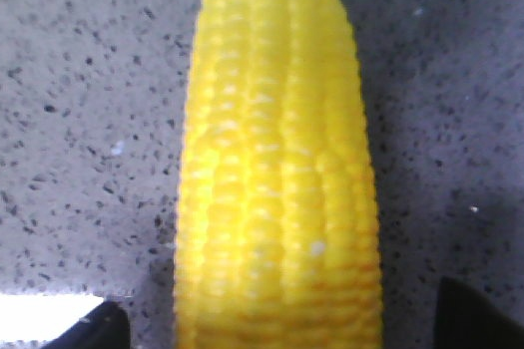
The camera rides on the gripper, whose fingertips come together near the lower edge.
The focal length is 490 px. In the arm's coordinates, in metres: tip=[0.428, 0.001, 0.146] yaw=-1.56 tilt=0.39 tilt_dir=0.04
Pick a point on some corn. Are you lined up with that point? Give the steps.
Corn: at (277, 290)
Where the gripper would land: (288, 334)
Gap right in the picture ≈ -0.001 m
Gap up in the picture ≈ 0.014 m
Picture right, in the arm's axes = (cos(yaw), sin(yaw)) = (cos(-1.56), sin(-1.56)) = (0.011, -1.000)
Picture up, in the arm's axes = (-sin(yaw), cos(yaw)) = (1.000, 0.011)
Move = gap right · picture right + gap up · picture up = -0.001 · (0.011, -1.000) + 0.014 · (1.000, 0.011) = (0.014, 0.001) m
New position = tip + move = (0.428, 0.001) + (0.014, 0.001) = (0.442, 0.002) m
Distance to move = √(0.014² + 0.001²) = 0.014 m
Lined up (within 0.02 m)? 0.014 < 0.02, so yes
